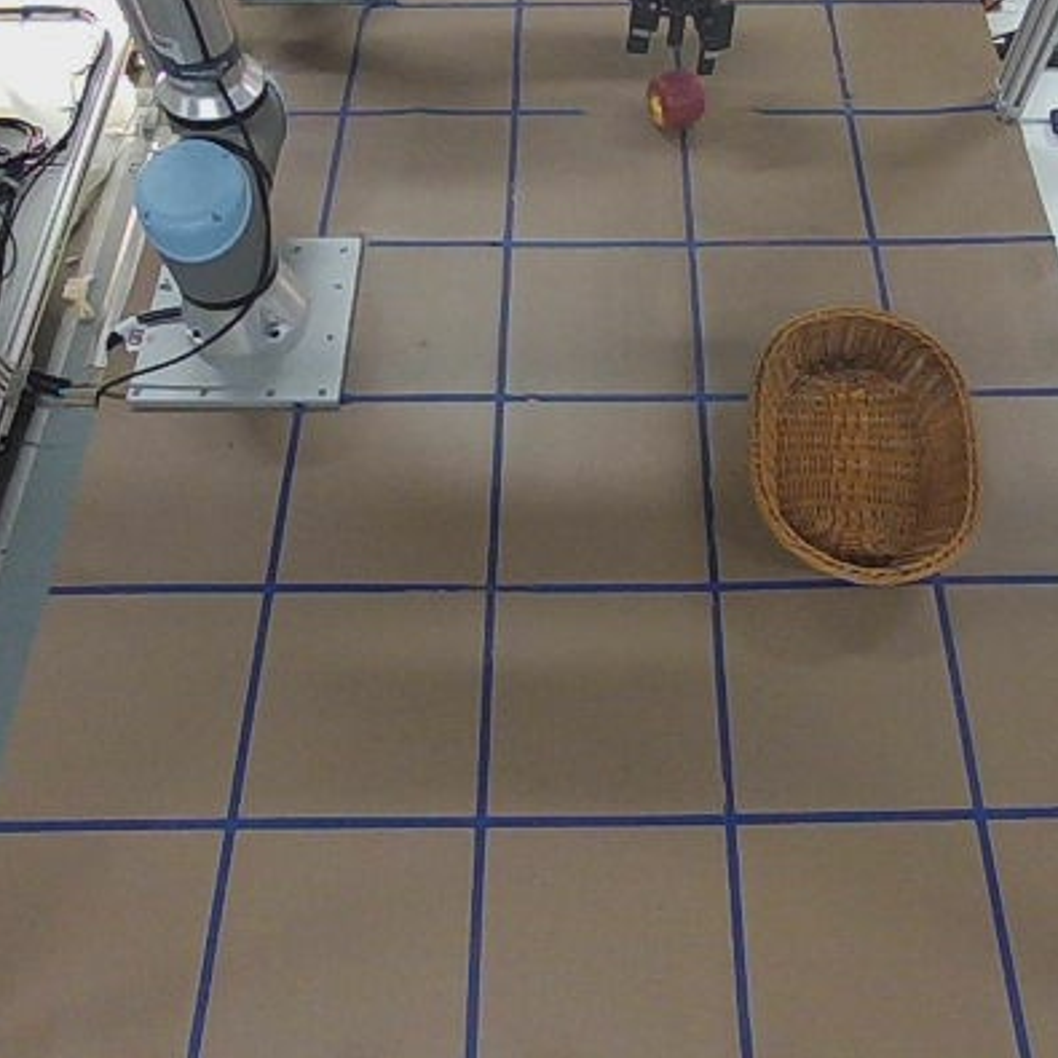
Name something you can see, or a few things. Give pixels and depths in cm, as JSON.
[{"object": "red yellow apple", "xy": [673, 97], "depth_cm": 134.3}, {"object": "woven wicker basket", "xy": [866, 445], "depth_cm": 112.6}]
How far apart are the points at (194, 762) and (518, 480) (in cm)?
43.8
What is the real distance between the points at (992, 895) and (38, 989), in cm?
86.2
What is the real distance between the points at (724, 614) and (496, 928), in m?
0.38
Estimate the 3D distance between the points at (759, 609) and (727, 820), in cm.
21.8
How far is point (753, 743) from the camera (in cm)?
98.1
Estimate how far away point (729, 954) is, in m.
0.89
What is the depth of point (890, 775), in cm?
96.3
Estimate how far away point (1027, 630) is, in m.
1.03
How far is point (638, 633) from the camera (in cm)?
103.7
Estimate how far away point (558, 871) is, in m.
0.93
